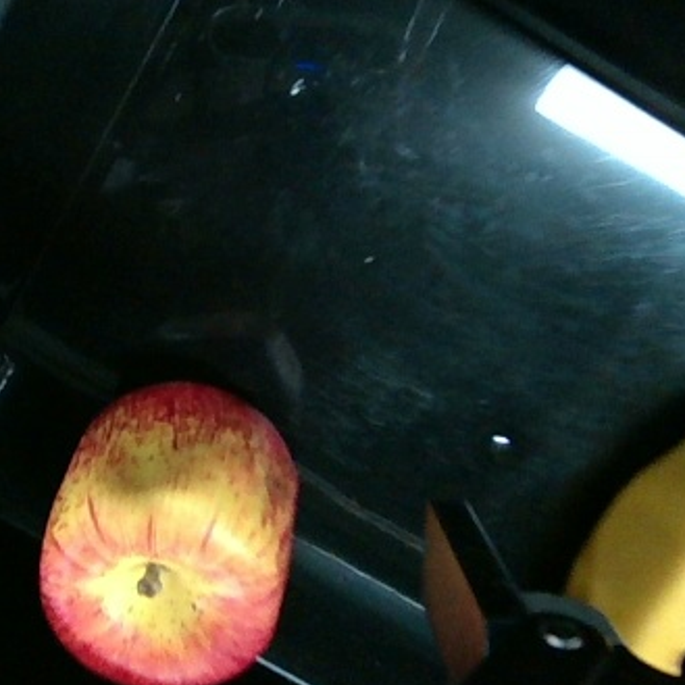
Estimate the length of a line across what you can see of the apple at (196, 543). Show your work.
Real span ≈ 6.1 cm
Edges: (51, 512), (290, 563)
Apparent span = √((290 − 51)² + (563 − 512)²) = 244 px
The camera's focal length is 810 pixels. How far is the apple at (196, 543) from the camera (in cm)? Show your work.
Distance from the camera = focal length × real span ÷ apparent span = 810 × 6.1 ÷ 244 = 20.2 cm
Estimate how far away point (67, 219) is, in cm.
24.4
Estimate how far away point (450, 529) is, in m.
0.136
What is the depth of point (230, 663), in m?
0.199
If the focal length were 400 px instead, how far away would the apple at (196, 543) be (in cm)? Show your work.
Distance from the camera = focal length × real span ÷ apparent span = 400 × 6.1 ÷ 244 = 10.0 cm
